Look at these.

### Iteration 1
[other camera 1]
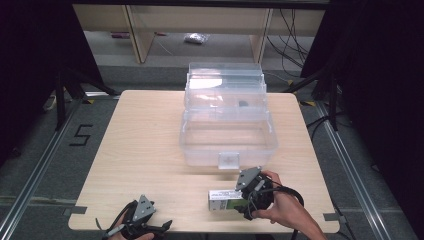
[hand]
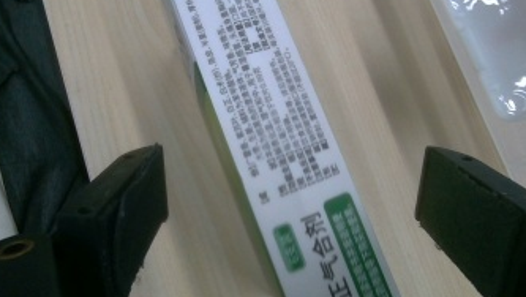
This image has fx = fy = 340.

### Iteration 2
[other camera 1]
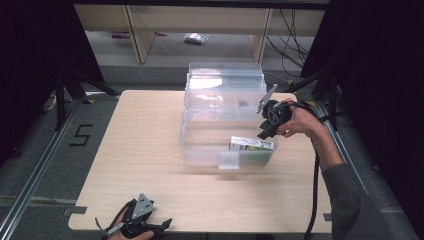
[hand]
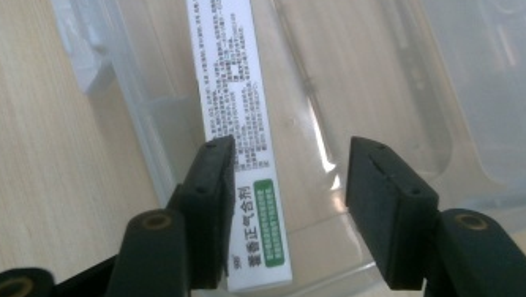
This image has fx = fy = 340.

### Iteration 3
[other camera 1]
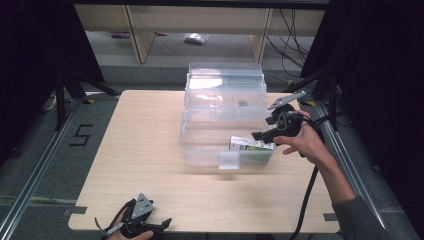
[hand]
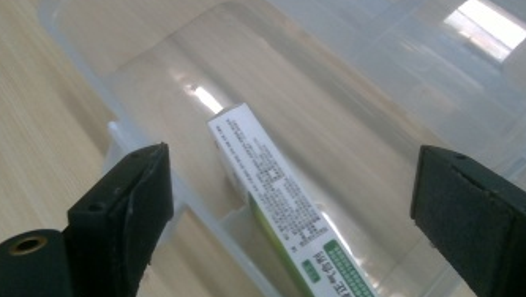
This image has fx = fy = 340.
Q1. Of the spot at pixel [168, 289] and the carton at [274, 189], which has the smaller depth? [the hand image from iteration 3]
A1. The carton at [274, 189].

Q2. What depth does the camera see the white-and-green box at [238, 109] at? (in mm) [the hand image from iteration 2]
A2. 142 mm.

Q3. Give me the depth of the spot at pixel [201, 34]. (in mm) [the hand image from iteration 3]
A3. 358 mm.

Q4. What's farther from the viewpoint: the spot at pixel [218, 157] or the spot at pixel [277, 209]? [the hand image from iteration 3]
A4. The spot at pixel [218, 157].

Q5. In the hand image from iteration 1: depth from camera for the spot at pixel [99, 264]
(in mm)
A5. 64 mm.

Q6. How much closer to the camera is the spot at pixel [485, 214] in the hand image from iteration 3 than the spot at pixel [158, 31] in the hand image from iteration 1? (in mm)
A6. 109 mm.

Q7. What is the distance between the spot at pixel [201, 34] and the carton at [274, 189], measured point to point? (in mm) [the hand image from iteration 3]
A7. 231 mm.

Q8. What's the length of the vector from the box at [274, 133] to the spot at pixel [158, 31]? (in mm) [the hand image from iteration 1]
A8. 127 mm.

